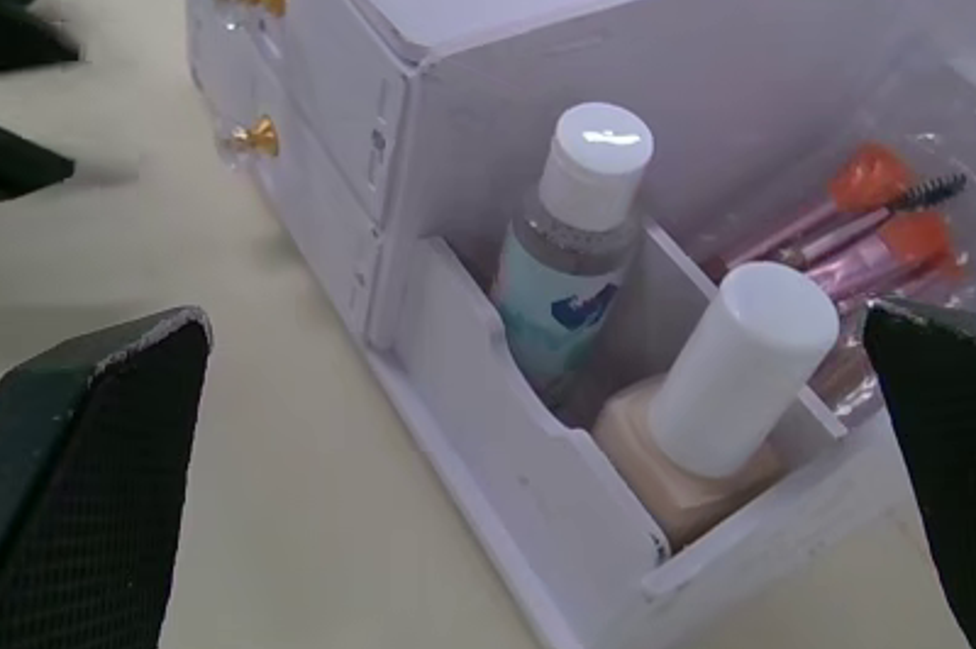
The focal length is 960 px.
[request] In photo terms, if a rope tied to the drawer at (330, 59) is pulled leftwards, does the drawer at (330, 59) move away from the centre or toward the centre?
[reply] Away from the centre
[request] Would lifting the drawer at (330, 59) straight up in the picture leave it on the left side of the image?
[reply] Yes
